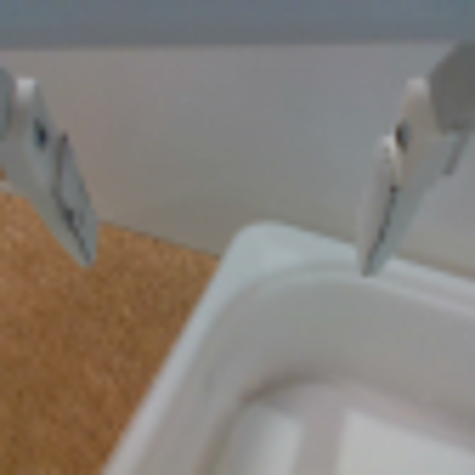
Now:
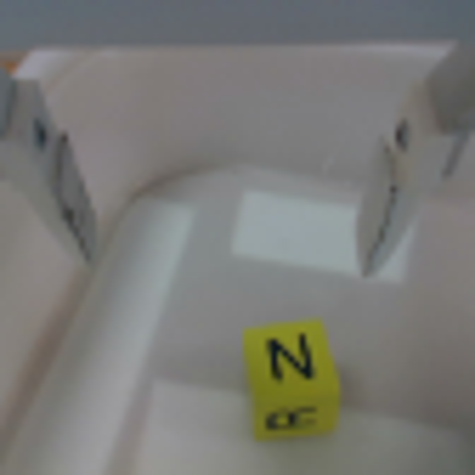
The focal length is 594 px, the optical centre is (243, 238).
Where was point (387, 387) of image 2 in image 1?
out of view
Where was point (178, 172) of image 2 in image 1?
[288, 382]
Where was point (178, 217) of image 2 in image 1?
[289, 435]
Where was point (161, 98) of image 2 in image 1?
[292, 326]
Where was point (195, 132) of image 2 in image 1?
[312, 352]
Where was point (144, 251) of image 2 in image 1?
[258, 471]
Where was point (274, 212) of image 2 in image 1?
[378, 443]
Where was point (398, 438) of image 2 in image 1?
out of view
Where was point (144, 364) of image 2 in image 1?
out of view
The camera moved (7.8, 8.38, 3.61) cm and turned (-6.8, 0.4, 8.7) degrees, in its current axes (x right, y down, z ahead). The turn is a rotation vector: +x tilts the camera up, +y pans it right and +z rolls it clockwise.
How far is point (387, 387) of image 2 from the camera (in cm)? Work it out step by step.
Same point in image 1: out of view, so can't triangulate
Depth by eye ≈ 27.4 cm
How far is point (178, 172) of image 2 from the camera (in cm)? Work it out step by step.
Same point in image 1: (288, 382)
Lens distortion: small
With the camera's turn undone = (288, 382) rotated by (6.8, -0.4, -8.7) degrees = (299, 301)
Disparity in y = 301 − 172 = 129 px
Pixels from centre = 301 − 238 = 63 px
Depth = (focal length × move down − pixels from centre × move ahead) ÷ disparity = (594 × 8.38 − 63 × 3.61) ÷ 129 = (4977.72 − 227.43) ÷ 129 = 4750.29 ÷ 129 = 36.8 cm
